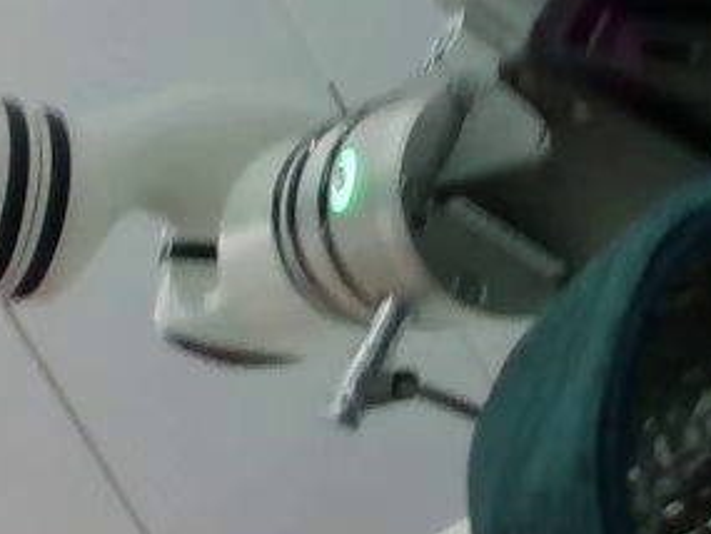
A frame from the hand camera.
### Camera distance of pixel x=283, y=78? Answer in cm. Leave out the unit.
137.1

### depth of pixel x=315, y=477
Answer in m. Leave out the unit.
1.426

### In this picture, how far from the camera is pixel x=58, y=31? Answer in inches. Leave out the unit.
54.0

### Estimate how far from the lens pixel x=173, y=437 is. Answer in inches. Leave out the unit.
56.0

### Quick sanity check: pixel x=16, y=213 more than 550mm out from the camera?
no

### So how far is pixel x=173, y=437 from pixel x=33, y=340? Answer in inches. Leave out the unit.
6.1

